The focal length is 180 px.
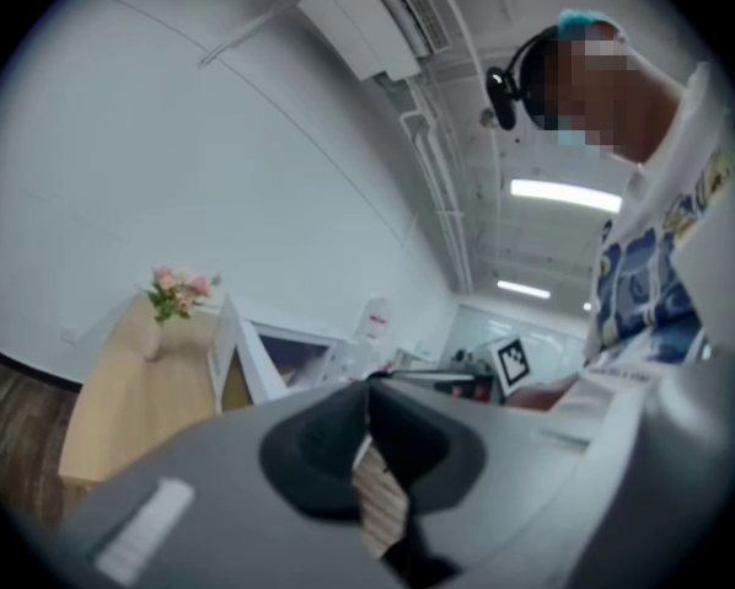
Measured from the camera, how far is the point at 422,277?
10.079 ft

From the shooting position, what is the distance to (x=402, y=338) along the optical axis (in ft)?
9.72

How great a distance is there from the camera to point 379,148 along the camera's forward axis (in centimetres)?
169.7

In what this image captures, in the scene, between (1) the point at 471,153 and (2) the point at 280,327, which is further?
(1) the point at 471,153

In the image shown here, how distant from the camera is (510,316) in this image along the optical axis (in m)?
4.10

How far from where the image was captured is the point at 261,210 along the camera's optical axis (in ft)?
3.37

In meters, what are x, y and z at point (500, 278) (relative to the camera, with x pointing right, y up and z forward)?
(3.561, 0.413, 4.337)

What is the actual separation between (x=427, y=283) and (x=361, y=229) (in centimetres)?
191.9

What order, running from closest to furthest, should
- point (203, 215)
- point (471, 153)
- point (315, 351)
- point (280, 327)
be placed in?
point (280, 327) < point (315, 351) < point (203, 215) < point (471, 153)

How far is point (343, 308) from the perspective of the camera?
1.82 metres

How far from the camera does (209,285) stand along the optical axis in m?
0.41

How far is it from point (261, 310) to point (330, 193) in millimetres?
1242

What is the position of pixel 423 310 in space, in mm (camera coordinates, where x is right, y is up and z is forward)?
(1042, -300, 3371)

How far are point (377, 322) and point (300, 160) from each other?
1.63m

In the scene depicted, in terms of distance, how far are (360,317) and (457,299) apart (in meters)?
4.00

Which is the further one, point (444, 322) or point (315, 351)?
point (444, 322)

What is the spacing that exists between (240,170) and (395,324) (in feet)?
8.10

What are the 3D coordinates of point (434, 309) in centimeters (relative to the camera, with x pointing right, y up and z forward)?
(142.9, -31.8, 382.7)

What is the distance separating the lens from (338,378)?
0.62 metres

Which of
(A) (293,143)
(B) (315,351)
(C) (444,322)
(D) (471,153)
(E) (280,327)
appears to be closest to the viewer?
(E) (280,327)

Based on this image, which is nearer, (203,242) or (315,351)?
(315,351)

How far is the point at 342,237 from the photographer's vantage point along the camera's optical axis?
5.305ft

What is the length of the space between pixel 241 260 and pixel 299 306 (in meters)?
0.57
